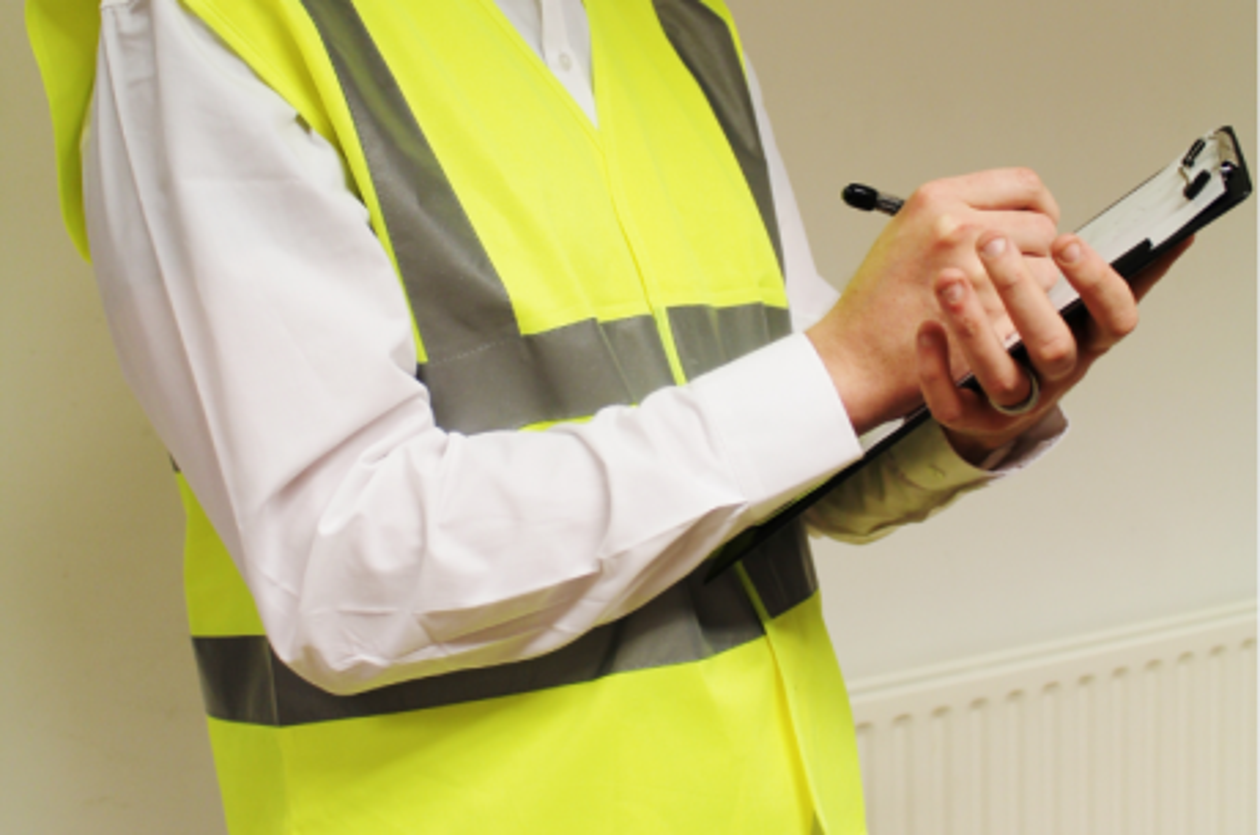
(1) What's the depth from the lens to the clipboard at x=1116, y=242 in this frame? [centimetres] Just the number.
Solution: 58.7
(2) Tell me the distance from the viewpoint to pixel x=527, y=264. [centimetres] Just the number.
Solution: 62.0
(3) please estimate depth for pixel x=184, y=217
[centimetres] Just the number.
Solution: 54.6
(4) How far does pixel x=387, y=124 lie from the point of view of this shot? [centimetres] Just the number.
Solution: 60.5
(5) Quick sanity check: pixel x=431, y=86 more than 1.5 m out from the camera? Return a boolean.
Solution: False
